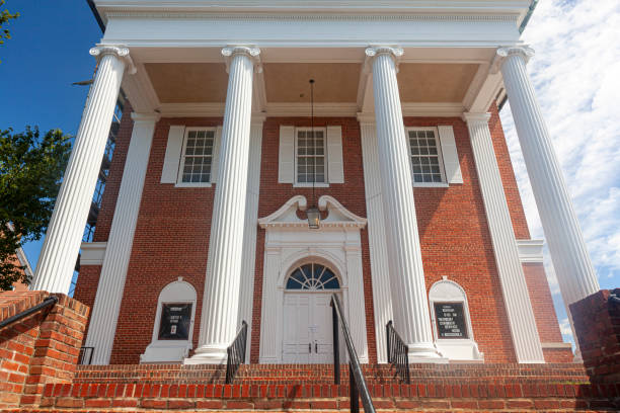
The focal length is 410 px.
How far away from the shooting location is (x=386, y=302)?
35.6ft

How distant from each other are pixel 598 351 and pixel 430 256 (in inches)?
274

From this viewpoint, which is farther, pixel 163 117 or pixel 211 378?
pixel 163 117

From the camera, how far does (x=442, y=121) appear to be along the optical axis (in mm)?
13594

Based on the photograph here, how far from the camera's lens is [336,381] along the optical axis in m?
5.21

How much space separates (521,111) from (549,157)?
54.1 inches

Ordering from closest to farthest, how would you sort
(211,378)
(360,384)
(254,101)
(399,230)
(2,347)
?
(360,384) < (2,347) < (211,378) < (399,230) < (254,101)

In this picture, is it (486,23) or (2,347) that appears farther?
(486,23)

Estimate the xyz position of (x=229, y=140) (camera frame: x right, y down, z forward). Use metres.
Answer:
(-1.76, -1.45, 8.91)

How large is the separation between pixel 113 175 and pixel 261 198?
15.8 feet

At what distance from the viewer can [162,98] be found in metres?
13.3

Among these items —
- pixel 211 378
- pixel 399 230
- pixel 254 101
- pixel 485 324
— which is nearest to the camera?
pixel 211 378

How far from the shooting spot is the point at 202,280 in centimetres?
1120

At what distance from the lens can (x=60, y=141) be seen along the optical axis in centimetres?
1492

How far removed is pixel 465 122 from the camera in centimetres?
1353

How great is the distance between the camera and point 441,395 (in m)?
4.13

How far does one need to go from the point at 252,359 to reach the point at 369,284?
3.62 meters

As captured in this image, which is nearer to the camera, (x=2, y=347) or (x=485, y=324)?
(x=2, y=347)

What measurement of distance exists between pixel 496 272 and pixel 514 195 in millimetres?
2724

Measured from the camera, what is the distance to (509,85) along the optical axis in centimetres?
1010

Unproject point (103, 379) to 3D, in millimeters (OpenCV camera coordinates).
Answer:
(-3214, 2693, 6348)

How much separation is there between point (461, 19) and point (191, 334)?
10.9 metres

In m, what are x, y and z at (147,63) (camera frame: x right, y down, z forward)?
(-4.57, -4.03, 11.44)
